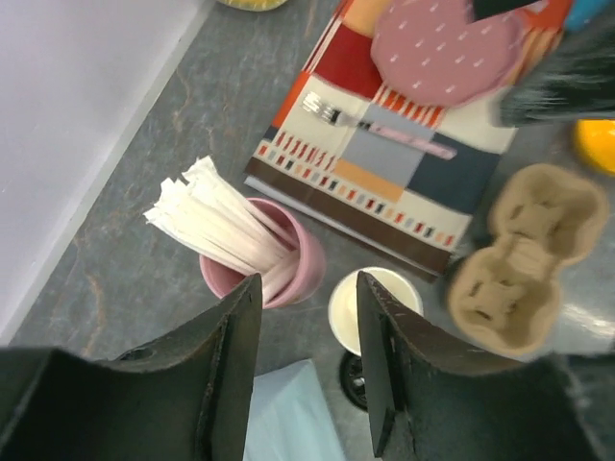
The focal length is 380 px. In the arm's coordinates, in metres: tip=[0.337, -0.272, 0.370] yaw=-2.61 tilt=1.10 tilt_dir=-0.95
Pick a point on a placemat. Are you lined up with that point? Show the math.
Placemat: at (400, 199)
Where the gripper would land if lowered straight down: (359, 304)
Error right in the image ≈ 0.058 m
Error up in the image ≈ 0.135 m
Image right, in the arm's axes = (cos(yaw), sin(yaw)) = (cos(-2.61), sin(-2.61)) = (-0.862, -0.507)
Image up, in the arm's axes = (-sin(yaw), cos(yaw)) = (0.507, -0.862)
Move = error right × image right + error up × image up = 0.058 × (-0.862, -0.507) + 0.135 × (0.507, -0.862) = (0.018, -0.146) m
Goal = tip + move = (0.337, -0.272) + (0.018, -0.146) = (0.355, -0.418) m
Length of the move = √(0.018² + (-0.146)²) = 0.147 m
Lined up (within 0.02 m)? 0.147 ≥ 0.02, so no
